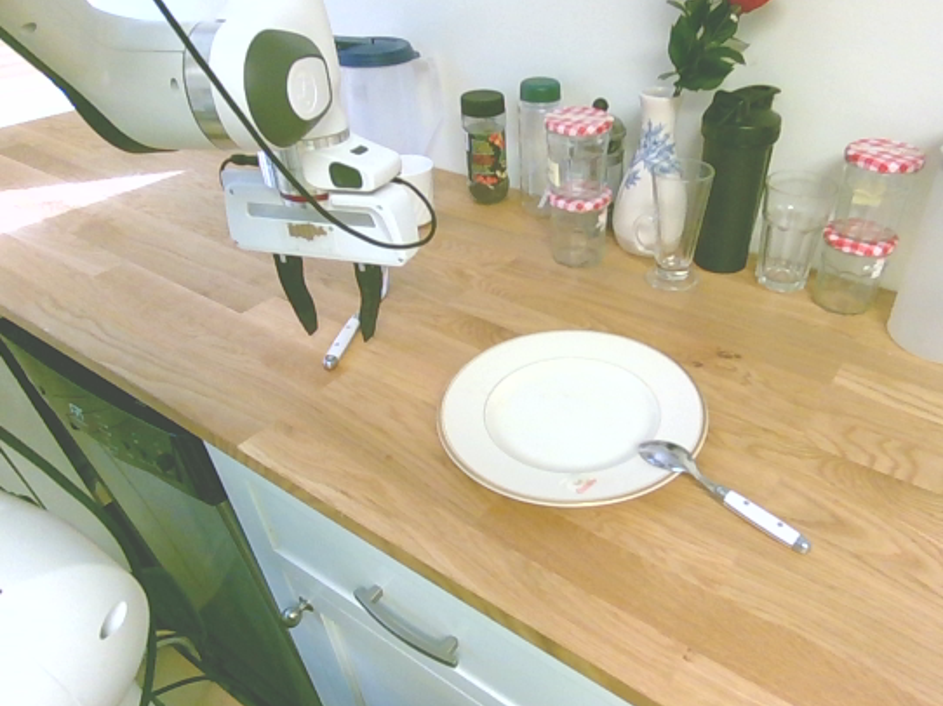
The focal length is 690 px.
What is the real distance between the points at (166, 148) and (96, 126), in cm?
4.7
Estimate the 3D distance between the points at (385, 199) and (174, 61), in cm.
19.3
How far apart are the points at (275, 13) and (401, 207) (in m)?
0.185
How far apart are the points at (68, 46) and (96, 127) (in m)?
0.074
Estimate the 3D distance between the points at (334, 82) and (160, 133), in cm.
15.7
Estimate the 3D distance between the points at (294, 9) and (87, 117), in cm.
17.8
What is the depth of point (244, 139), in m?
0.531
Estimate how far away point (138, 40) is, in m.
0.504
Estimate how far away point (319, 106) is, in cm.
56.1
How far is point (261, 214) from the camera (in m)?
0.688
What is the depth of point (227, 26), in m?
0.504
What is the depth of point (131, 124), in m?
0.525
